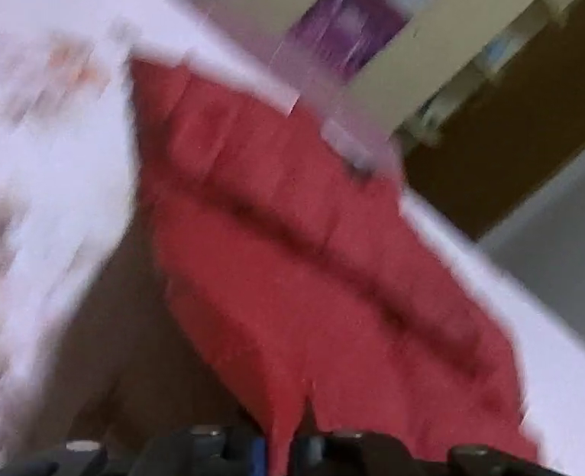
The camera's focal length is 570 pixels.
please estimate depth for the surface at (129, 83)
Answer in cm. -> Approximately 43.7 cm.
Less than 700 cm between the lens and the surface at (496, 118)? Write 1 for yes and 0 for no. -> 1
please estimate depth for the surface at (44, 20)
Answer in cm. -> About 42.1 cm from the camera.
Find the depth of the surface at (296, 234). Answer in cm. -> I'd estimate 39.9 cm.
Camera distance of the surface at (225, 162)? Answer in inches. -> I'd estimate 15.7 in.
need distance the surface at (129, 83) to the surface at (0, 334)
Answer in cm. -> That's roughly 27.4 cm.
